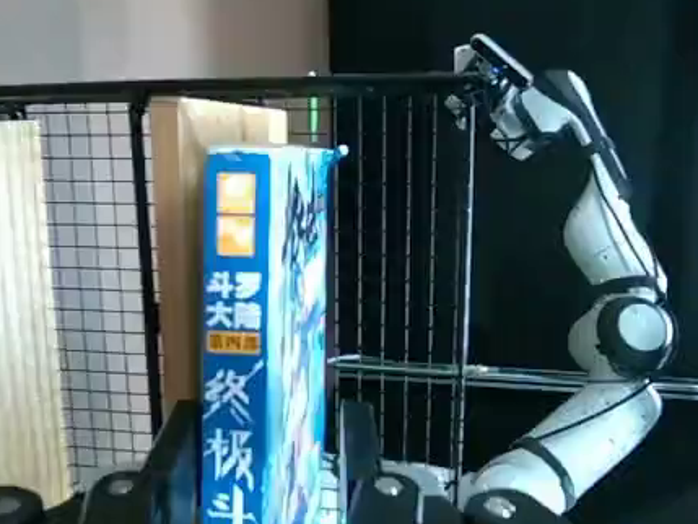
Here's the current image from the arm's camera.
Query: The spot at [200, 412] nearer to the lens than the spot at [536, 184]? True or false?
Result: True.
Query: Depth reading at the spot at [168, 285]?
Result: 0.19 m.
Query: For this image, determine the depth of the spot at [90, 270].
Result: 0.40 m.
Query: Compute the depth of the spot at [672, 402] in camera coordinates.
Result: 1.51 m.
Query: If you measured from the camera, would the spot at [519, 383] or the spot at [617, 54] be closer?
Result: The spot at [617, 54].
